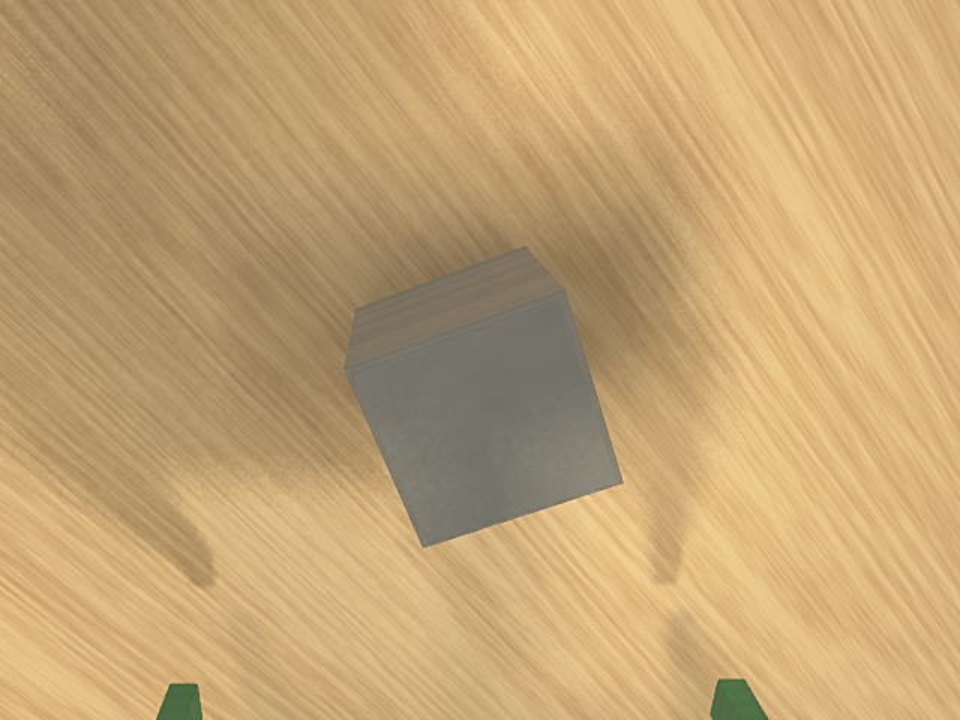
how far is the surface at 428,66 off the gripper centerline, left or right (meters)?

left 0.005

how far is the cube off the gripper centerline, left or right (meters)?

right 0.001

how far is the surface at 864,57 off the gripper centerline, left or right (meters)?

right 0.060

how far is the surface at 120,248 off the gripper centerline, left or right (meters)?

left 0.054

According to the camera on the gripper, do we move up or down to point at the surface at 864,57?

up

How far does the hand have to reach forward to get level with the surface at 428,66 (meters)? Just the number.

0.026

